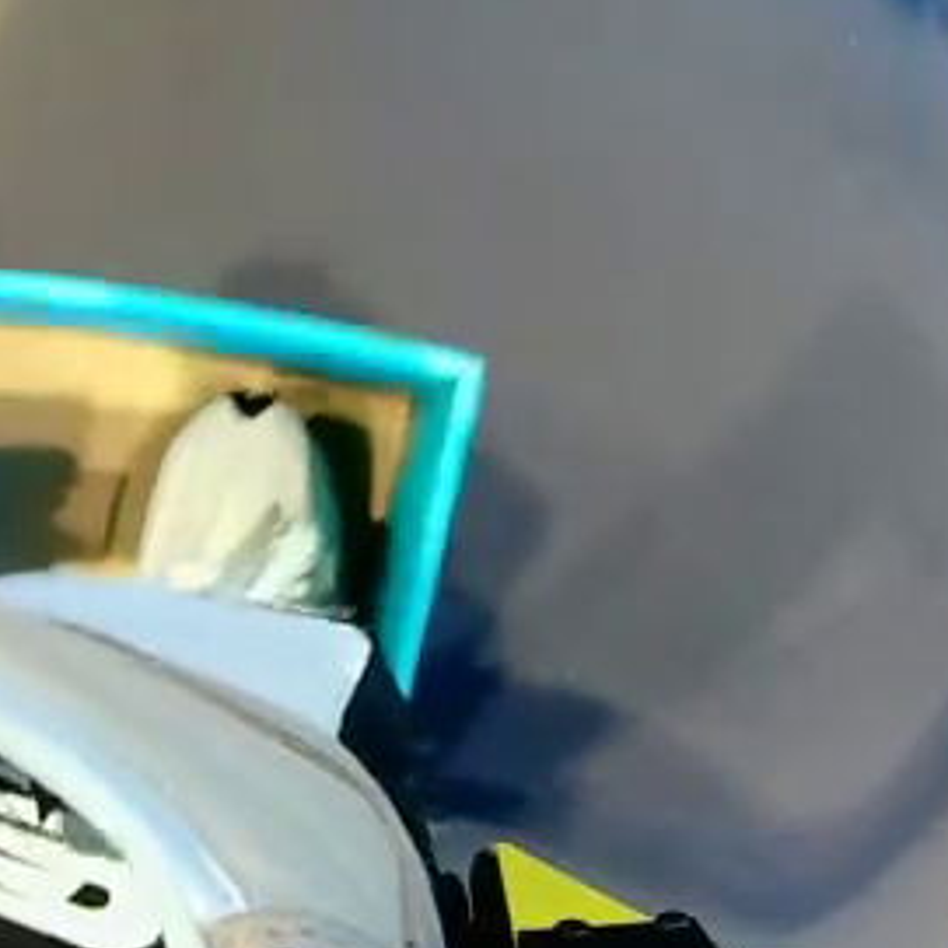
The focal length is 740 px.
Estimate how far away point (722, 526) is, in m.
0.438
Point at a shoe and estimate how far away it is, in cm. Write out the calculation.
Position in the image: (243, 515)
Endpoints: (158, 480), (337, 511)
Apparent size = sqrt((337 - 158)^2 + (511 - 480)^2) = 182 px
Actual size ≈ 8.7 cm
Distance from the camera = focal length * actual size / apparent size = 740 * 8.7 / 182 = 35.4 cm
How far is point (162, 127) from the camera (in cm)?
35.3
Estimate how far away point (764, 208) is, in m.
0.406
